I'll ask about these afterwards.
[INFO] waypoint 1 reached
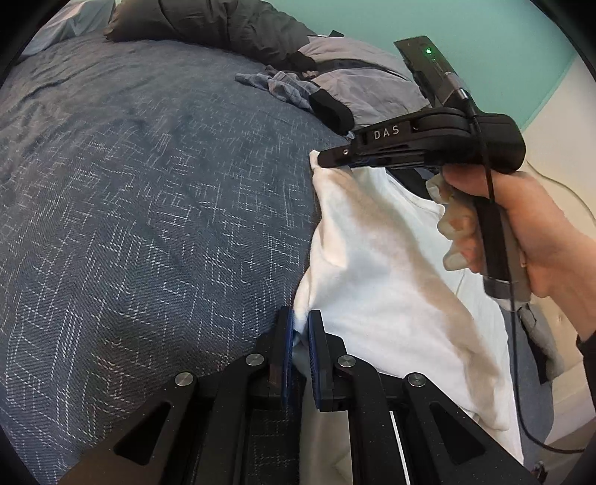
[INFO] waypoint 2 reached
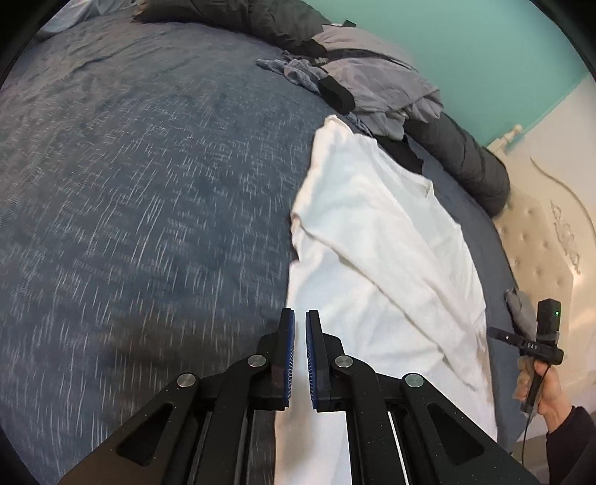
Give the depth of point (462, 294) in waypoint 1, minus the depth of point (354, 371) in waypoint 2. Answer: 19.4 cm
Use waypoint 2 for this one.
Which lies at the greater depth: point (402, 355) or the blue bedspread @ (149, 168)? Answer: point (402, 355)
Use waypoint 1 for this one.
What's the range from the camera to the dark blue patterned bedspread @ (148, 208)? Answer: around 10.2 cm
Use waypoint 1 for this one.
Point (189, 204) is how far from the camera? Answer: around 11.8 cm
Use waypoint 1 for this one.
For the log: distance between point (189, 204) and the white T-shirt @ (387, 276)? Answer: around 15.1 cm
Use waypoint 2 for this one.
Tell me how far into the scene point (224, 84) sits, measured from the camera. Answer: around 24.3 cm
